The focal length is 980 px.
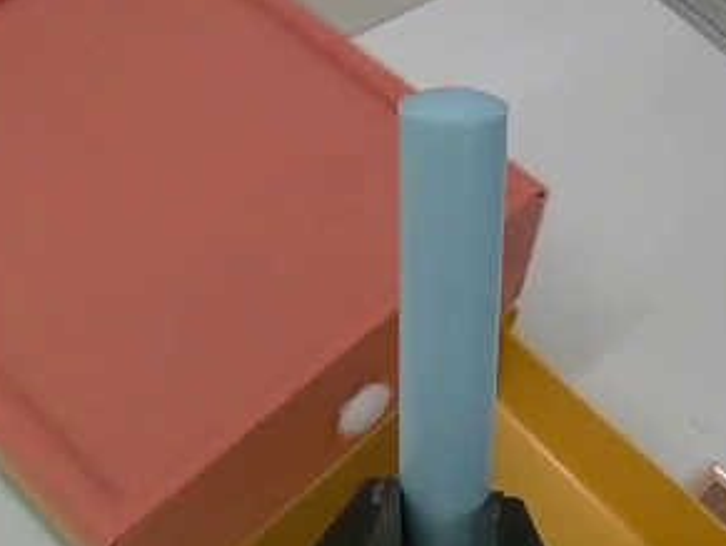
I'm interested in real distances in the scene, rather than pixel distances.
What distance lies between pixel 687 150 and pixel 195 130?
40.0 cm

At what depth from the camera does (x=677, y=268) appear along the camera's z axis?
58.7 cm

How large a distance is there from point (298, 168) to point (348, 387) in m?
0.08

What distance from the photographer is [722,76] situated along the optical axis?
68.3cm

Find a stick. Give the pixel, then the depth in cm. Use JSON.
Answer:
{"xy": [450, 295], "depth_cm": 12.3}

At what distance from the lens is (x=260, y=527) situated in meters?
0.33

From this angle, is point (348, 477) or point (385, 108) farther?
point (348, 477)

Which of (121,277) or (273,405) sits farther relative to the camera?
(121,277)

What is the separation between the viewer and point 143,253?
31.9 centimetres

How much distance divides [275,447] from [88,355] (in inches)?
2.38

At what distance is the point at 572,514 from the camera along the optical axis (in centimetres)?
41.8

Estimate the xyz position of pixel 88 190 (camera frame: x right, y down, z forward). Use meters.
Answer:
(-0.087, -0.025, 0.333)

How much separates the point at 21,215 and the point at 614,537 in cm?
26.8

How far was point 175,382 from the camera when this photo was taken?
0.958ft

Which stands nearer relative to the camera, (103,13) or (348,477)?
(103,13)

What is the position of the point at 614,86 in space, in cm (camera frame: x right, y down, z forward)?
(17.3, -12.7, 67.6)

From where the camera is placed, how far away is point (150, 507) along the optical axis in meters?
0.27

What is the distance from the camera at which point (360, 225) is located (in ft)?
1.07
